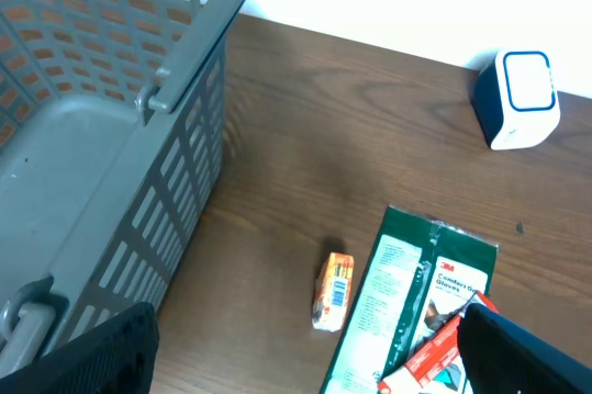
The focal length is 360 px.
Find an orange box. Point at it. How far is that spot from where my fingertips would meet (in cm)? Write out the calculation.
Where the fingertips would meet: pixel (300, 322), depth ≈ 9.5 cm
Orange box: pixel (333, 283), depth ≈ 36.4 cm
Forward = object depth - fingertip depth = 36.4 - 9.5 = 26.9 cm
Right of the fingertips ≈ 3.0 cm
Down from the fingertips ≈ 5.6 cm
Total distance = √(forward² + right² + down²) = √(26.9² + 3.0² + 5.6²) = 27.6 cm
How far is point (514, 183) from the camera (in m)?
0.500
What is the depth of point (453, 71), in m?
0.576
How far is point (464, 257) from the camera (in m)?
0.423
